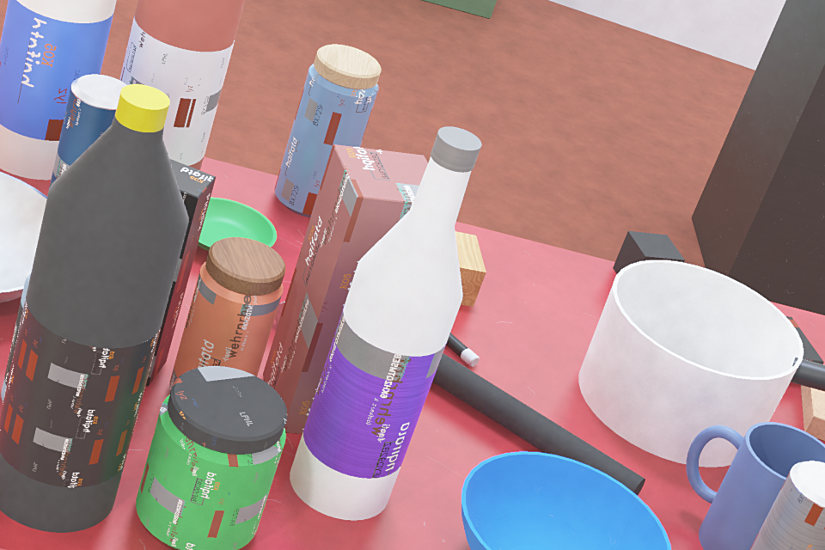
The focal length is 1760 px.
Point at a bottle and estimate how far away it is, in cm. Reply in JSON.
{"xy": [91, 322], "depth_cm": 108.8}
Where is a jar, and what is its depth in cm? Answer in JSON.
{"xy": [232, 308], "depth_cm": 127.3}
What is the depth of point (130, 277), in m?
1.075
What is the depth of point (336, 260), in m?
1.261
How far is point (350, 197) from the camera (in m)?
1.246
